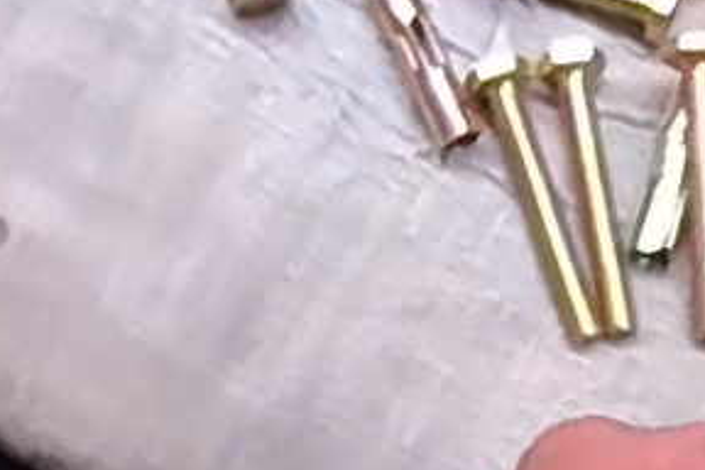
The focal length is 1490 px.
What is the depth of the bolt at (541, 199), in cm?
31.9
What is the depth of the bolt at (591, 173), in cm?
31.9
